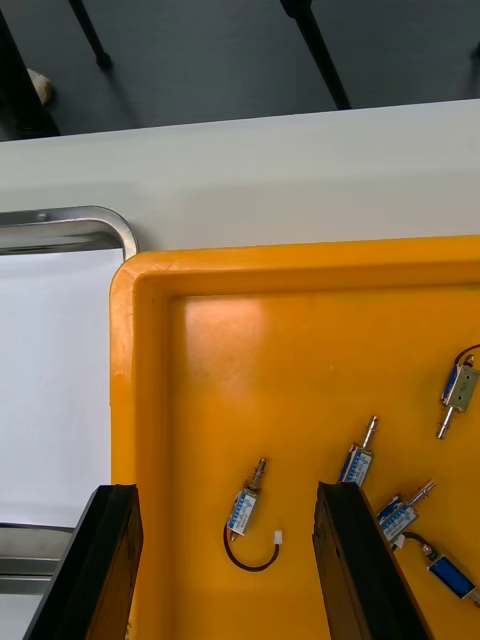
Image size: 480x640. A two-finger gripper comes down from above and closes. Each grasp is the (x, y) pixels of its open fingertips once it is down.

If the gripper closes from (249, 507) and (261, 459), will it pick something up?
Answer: No

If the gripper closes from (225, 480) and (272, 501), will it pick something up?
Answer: Yes

